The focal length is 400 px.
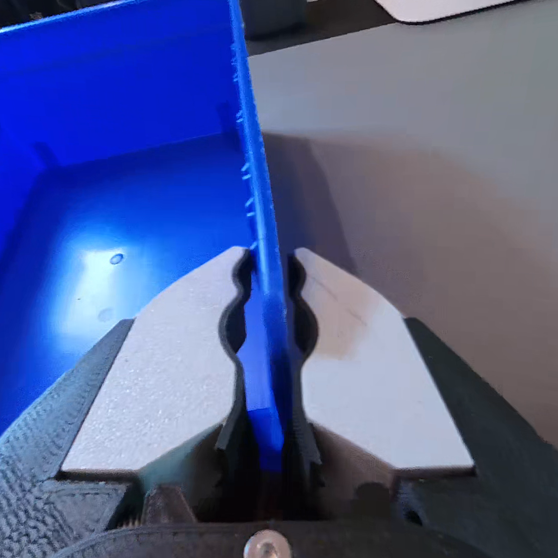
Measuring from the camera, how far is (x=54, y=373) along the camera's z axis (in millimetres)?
207

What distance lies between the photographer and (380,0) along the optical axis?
467 millimetres

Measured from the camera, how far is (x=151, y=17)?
0.891 ft

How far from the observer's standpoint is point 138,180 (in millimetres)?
310

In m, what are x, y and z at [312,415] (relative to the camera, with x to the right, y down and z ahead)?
(0.006, 0.025, 0.071)

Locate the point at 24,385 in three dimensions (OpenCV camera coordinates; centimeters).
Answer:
(-13.4, 5.6, 20.6)

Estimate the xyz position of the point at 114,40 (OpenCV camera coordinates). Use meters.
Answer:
(-0.116, -0.167, 0.279)

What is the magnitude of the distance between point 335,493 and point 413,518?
0.02m

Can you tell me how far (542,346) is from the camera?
0.575ft

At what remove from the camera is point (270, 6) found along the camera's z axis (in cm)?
43.7

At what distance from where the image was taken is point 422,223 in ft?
0.77

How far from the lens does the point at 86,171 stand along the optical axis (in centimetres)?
33.2

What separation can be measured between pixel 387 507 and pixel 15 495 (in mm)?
55

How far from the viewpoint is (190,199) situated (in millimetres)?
284
